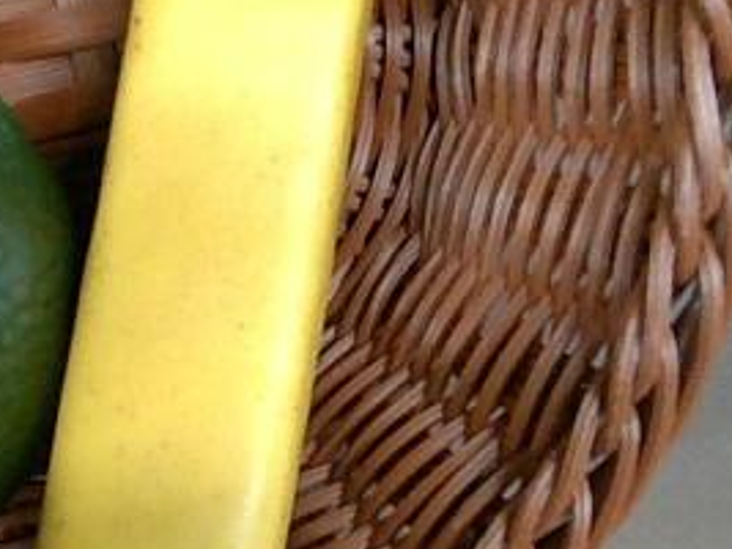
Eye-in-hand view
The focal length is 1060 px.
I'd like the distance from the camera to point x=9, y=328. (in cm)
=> 14.3
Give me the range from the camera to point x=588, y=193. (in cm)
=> 15.8
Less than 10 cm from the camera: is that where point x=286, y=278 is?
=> No
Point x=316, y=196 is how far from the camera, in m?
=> 0.147
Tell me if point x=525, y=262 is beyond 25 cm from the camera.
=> No
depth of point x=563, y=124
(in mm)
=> 164
